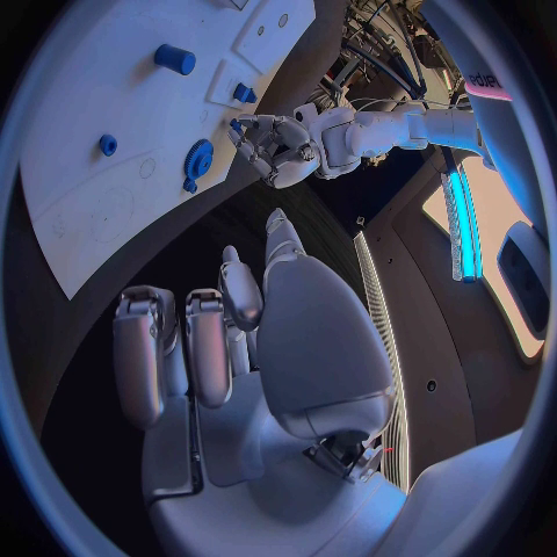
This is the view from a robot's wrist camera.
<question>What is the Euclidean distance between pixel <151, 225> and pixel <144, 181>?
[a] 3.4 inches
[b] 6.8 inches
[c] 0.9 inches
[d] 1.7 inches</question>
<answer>a</answer>
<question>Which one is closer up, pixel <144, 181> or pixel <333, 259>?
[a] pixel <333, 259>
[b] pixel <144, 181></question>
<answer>b</answer>
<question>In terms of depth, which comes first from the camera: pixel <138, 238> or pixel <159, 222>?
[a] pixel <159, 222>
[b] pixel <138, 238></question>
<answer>b</answer>
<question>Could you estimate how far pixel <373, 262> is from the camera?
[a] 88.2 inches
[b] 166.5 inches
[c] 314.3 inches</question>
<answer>a</answer>
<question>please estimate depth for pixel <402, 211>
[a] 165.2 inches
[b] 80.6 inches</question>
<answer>b</answer>
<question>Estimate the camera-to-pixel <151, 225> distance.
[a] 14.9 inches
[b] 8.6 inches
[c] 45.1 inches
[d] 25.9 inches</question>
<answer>b</answer>
